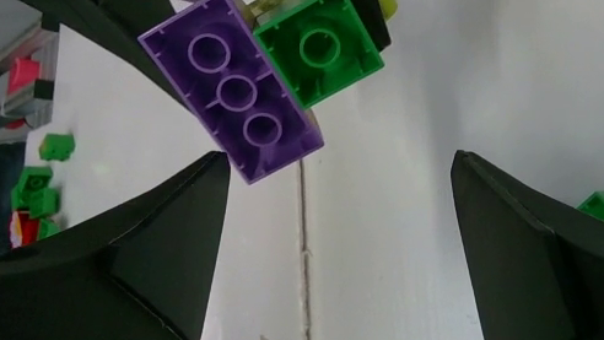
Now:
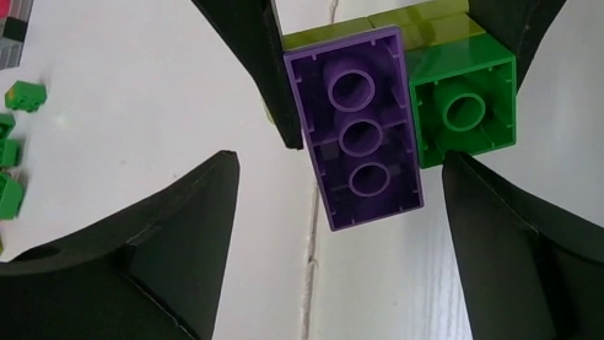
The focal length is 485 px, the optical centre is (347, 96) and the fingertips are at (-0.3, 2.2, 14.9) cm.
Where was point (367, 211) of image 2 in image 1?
[275, 159]
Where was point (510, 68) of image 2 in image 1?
out of view
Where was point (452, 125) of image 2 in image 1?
[313, 63]
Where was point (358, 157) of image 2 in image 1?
[242, 111]
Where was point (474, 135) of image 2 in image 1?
[349, 71]
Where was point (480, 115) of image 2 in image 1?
[337, 49]
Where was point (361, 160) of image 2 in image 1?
[247, 113]
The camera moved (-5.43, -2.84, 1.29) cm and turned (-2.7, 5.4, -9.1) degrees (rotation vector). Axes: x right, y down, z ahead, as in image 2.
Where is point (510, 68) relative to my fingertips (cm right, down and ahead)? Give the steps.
Match in image 1: out of view, so can't triangulate
Estimated depth ≈ 14.0 cm
Right of the camera = (x − centre x) × depth / focal length = (510 − 347) × 14.0 / 485 = 4.7 cm
Down from the camera = (y − centre y) × depth / focal length = (68 − 96) × 14.0 / 485 = -0.8 cm
From the fingertips = (right, down, depth) − fingertips = (4.7, -0.8, 14.0) − (-0.3, 2.2, 14.9) = (5.0, -3.0, -0.9) cm
Between the fingers? no
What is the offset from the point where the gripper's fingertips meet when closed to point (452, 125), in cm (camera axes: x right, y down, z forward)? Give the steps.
Match in image 1: (313, 63)
Lens distortion: small
With the camera's turn undone = (313, 63) rotated by (2.7, -5.4, 9.1) degrees = (274, 31)
Shift in x = 274 − 452 = -178 px
Pixels from centre = 274 − 347 = -73 px
Depth = (focal length × move right − pixels from centre × move ahead) / shift = (485 × (-5.43) − (-73) × 1.29) / (-178) = (-2633.55 − (-94.17)) / (-178) = -2539.38 / (-178) = 14.3 cm
Right of the camera = (x − centre x) × depth / focal length = (452 − 347) × 14.3 / 485 = 3.1 cm
Down from the camera = (y − centre y) × depth / focal length = (125 − 96) × 14.3 / 485 = 0.9 cm
From the fingertips = (right, down, depth) − fingertips = (3.1, 0.9, 14.3) − (-0.3, 2.2, 14.9) = (3.4, -1.3, -0.6) cm
Between the fingers? maybe
